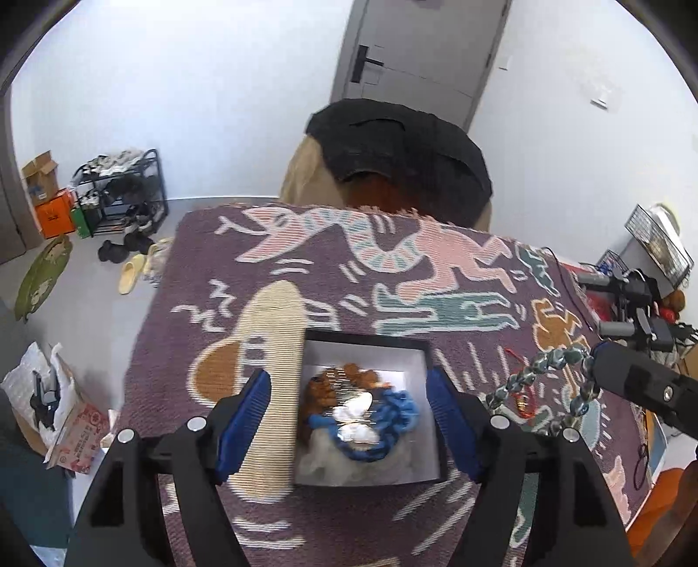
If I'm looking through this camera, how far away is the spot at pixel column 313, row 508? 5.9 in
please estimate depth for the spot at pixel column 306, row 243 14.0 in
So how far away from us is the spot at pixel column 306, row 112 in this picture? 50.0 in
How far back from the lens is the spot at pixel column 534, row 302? 15.0 in
